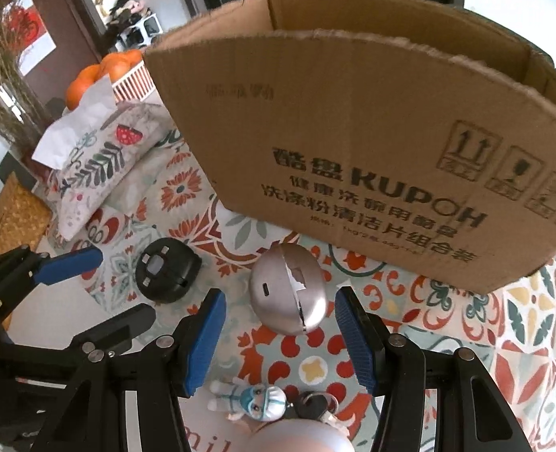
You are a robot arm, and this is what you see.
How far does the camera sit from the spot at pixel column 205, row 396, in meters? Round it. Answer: ~0.15 m.
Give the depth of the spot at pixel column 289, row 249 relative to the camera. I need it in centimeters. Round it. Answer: ~16 cm.
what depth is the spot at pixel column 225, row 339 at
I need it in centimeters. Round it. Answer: ~17 cm.
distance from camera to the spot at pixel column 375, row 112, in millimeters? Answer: ~69 mm.
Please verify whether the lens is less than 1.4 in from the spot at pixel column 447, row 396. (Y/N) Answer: N.
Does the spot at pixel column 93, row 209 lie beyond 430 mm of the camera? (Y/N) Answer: N.
